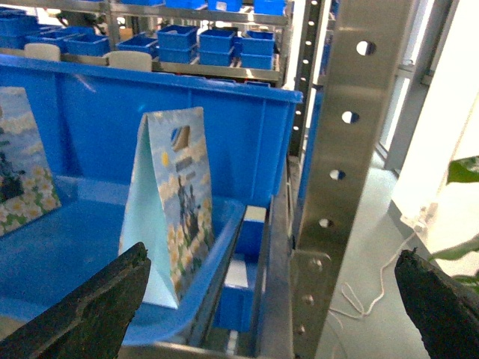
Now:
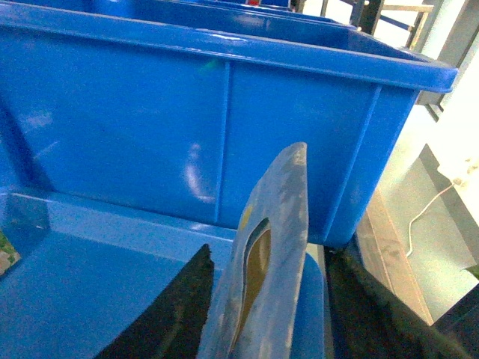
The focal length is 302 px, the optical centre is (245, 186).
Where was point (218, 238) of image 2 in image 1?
hidden
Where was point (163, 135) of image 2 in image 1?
hidden
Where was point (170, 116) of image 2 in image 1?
hidden
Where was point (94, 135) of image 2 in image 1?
[114, 135]
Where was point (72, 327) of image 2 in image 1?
[93, 236]
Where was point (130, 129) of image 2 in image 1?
[136, 130]
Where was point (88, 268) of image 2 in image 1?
[102, 214]
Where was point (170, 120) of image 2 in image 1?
hidden
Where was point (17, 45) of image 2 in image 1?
[81, 86]
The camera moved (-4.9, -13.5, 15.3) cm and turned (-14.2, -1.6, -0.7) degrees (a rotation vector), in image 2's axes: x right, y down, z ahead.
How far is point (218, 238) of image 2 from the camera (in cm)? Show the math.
Same point in image 1: hidden, so can't triangulate
Depth by eye ≈ 26.2 cm
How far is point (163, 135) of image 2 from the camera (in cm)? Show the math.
Same point in image 1: hidden, so can't triangulate
Depth by eye ≈ 23.2 cm
